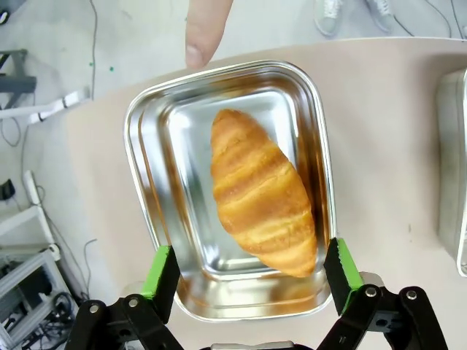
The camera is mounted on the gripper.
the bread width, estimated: 0.063 m.
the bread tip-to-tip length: 0.114 m.
